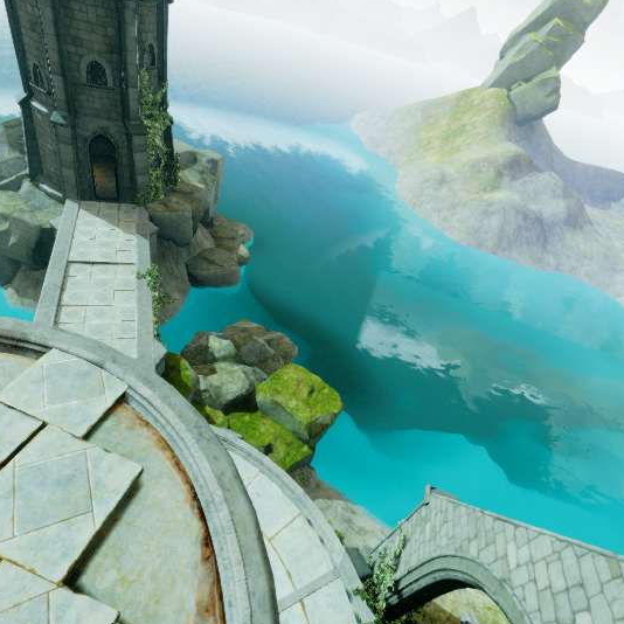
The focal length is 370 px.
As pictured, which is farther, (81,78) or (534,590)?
(81,78)

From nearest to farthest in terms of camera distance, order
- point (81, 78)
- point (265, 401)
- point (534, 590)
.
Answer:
1. point (534, 590)
2. point (265, 401)
3. point (81, 78)

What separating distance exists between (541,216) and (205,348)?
43.6m

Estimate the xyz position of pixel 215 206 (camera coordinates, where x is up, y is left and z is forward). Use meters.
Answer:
(8.91, 8.27, 31.90)

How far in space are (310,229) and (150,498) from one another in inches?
1818

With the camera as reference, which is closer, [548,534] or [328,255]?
[548,534]

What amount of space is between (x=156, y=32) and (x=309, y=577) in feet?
81.4

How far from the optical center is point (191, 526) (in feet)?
9.19

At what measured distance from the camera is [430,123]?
63.2m

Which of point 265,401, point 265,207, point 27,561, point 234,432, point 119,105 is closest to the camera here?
point 27,561

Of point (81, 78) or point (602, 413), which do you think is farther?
point (602, 413)

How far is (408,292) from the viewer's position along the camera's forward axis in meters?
39.6

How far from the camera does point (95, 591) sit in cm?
234

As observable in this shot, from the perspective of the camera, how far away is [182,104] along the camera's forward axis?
7551 cm

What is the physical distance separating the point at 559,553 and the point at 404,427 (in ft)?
73.6

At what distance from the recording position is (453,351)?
37926 mm

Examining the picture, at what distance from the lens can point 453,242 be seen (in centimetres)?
4327

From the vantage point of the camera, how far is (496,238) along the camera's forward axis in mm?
43263

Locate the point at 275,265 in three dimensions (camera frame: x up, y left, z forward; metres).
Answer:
(4.83, 4.03, 40.15)

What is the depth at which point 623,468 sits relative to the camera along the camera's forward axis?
83.9ft

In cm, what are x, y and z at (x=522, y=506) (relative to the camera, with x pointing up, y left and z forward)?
(-1004, -1078, 1933)

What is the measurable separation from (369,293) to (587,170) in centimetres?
5029

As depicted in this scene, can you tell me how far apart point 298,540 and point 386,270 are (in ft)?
111
